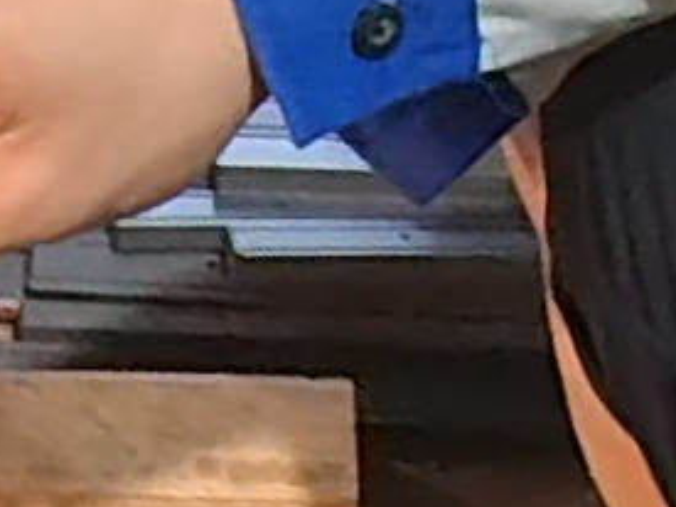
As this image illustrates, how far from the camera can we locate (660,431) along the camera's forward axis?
428 millimetres

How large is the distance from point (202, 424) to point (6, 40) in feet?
1.532

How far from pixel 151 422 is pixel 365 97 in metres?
0.439

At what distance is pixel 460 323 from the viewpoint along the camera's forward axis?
32.70 inches

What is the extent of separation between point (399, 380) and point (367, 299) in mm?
48

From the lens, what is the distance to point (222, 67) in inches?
12.12

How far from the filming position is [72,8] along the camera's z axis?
29.0cm

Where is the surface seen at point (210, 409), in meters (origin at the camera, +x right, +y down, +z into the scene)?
(-0.064, 0.079, 0.743)

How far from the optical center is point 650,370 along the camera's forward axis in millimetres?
422

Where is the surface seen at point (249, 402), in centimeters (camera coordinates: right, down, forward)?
(-4.5, 7.5, 74.8)

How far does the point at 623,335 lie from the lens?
1.396ft

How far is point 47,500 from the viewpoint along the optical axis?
708 millimetres

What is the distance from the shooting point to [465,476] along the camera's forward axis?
82.9 cm

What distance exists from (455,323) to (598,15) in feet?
1.612

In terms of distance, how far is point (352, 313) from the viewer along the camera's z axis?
828mm

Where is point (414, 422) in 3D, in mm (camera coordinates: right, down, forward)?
(41, 93, 830)
